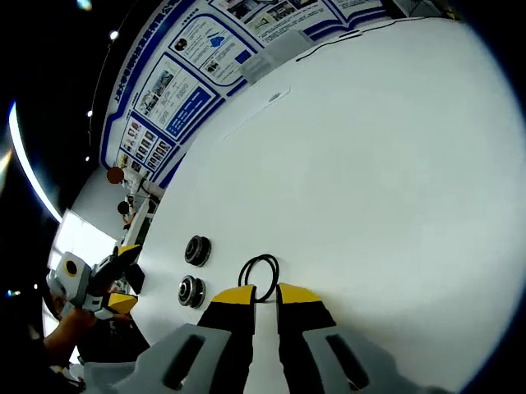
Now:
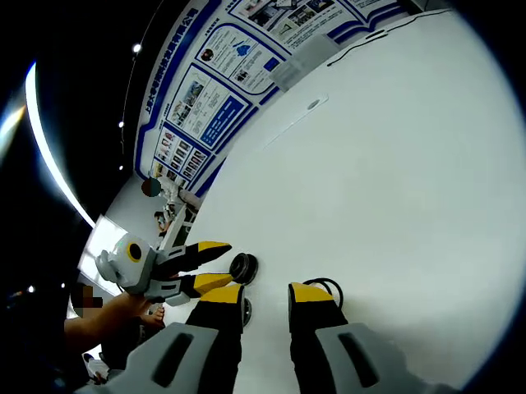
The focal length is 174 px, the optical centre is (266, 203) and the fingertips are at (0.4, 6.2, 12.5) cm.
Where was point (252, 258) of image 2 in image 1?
[206, 240]
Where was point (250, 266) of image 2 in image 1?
[203, 248]
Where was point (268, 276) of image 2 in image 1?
[222, 257]
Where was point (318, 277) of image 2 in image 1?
[262, 254]
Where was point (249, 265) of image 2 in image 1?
[203, 246]
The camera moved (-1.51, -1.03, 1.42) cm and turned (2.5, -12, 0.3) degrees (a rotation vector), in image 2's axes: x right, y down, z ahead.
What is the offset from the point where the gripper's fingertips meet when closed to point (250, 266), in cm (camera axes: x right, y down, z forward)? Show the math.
In image 1: (203, 248)
Lens distortion: small
Without the rotation = (203, 248) rotated by (-2.5, 12, -0.3) degrees = (242, 254)
Disparity in y = 254 - 266 = -12 px
Pixels from centre = 254 - 203 = 51 px
Depth = (focal length * move down - pixels from centre * move ahead) / disparity = (174 * (-1.03) - 51 * 1.42) / (-12) = (-179.22 - 72.42) / (-12) = -251.64 / (-12) = 21.0 cm
Right of the camera ~ -2.0 cm
Down from the camera ~ 7.9 cm
From the fingertips = (right, down, depth) - fingertips = (-2.0, 7.9, 21.0) - (0.4, 6.2, 12.5) = (-2.4, 1.7, 8.5) cm
Between the fingers? no
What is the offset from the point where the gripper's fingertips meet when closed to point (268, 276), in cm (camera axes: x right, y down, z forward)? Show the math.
In image 1: (222, 257)
Lens distortion: too large to triangulate
Depth ~ 18.9 cm
Right of the camera ~ 0.2 cm
Down from the camera ~ 8.4 cm
From the fingertips = (right, down, depth) - fingertips = (0.2, 8.4, 18.9) - (0.4, 6.2, 12.5) = (-0.2, 2.2, 6.4) cm
Between the fingers? no
